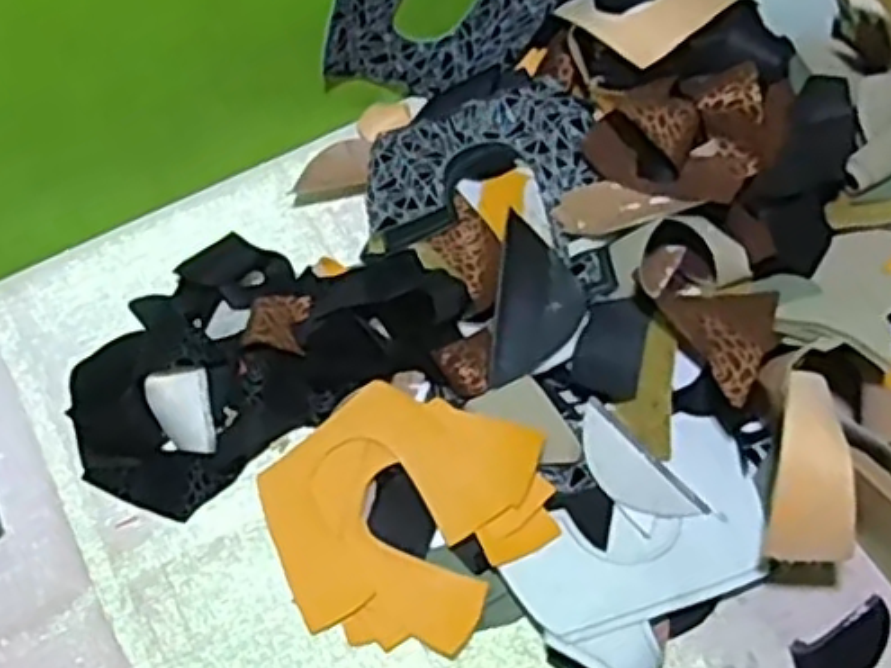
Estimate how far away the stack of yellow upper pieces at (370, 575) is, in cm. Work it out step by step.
Opposite edges: (264, 518), (555, 520)
Physical size ≈ 19.4 cm
Size in the image = √((555 - 264)² + (520 - 518)²) = 291 px
Focal length ≈ 1010 px
Depth = focal length · physical size / size in the image = 1010 · 19.4 / 291 = 67.3 cm
